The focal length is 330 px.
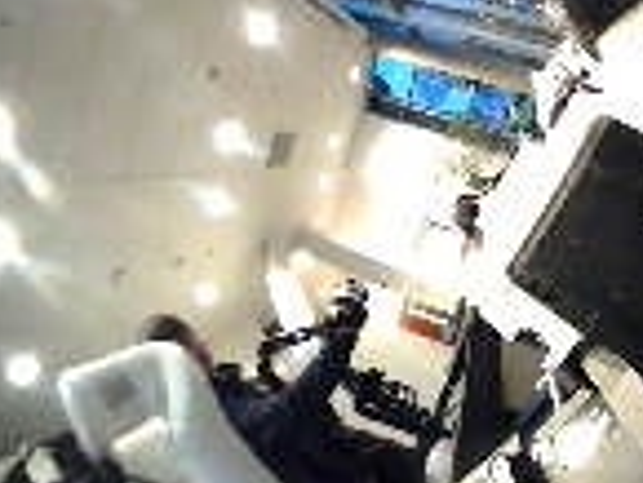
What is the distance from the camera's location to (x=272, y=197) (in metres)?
5.726

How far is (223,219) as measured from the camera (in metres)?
5.000

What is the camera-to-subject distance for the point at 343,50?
18.879ft

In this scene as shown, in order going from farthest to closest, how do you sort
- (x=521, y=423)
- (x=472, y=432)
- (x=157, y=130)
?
(x=157, y=130), (x=521, y=423), (x=472, y=432)

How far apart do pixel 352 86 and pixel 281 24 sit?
7.959 ft

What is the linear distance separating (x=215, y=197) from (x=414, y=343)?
14.166 feet

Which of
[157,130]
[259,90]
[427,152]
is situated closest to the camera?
[157,130]

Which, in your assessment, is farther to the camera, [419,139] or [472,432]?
[419,139]

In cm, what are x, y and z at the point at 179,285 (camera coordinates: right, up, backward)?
(-188.7, -65.3, -468.6)

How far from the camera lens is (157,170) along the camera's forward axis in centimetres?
384.1

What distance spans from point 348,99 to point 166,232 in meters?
4.248

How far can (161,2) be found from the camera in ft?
9.626

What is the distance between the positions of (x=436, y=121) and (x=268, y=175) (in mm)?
3633

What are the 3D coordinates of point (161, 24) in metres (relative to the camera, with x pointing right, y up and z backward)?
(-1.864, 2.015, -3.073)

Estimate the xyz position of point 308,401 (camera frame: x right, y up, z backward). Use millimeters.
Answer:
(-72, -522, -1138)

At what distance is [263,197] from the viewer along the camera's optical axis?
5555 millimetres

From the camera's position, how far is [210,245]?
494.7 cm

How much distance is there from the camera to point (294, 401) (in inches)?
44.01

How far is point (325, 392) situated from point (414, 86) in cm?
675.5

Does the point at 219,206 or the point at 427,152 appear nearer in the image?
the point at 219,206

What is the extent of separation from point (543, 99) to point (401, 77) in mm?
6290

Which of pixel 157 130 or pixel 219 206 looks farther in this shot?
pixel 219 206

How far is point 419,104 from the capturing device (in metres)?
6.535
